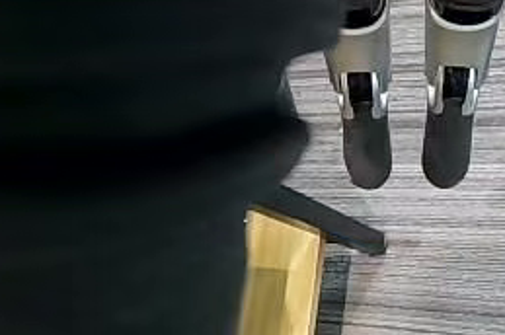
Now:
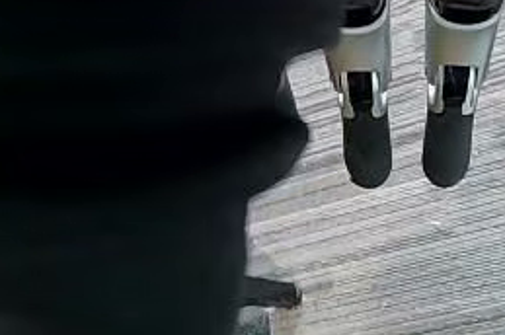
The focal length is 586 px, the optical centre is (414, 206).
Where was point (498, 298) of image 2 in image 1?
out of view
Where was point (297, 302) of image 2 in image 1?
[381, 252]
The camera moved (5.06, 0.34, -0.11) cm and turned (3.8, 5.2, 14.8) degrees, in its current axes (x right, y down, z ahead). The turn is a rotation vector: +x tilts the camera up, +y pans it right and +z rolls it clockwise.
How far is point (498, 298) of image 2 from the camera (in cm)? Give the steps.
Same point in image 1: out of view, so can't triangulate
Estimated depth ~ 56.2 cm
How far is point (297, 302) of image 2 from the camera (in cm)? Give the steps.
Same point in image 1: (381, 252)
Lens distortion: small
Without the rotation = (381, 252) rotated by (-3.8, -5.2, -14.8) degrees = (345, 305)
Shift in x = 345 - 297 = 48 px
Pixels from centre = 345 - 414 = -69 px
Depth = (focal length * move right - pixels from centre * move ahead) / shift = (586 * 5.06 - (-69) * (-0.11)) / 48 = (2965.16 - 7.59) / 48 = 2957.57 / 48 = 61.6 cm
